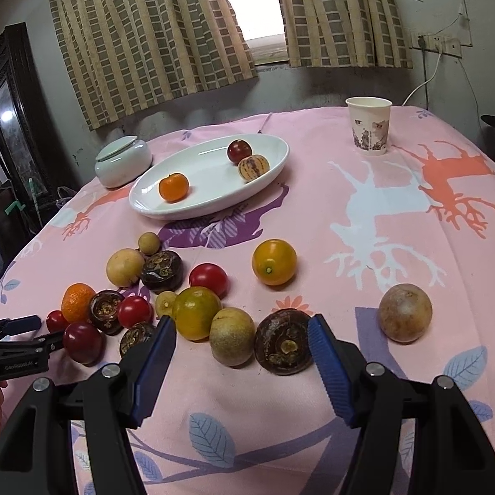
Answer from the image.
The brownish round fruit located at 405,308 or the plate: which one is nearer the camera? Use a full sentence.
Depth-wise, of the brownish round fruit located at 405,308 and the plate, the nearer is the brownish round fruit.
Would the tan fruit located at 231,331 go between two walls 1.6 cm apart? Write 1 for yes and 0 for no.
0
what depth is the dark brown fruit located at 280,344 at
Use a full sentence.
The dark brown fruit located at 280,344 has a depth from the camera of 14.8 cm.
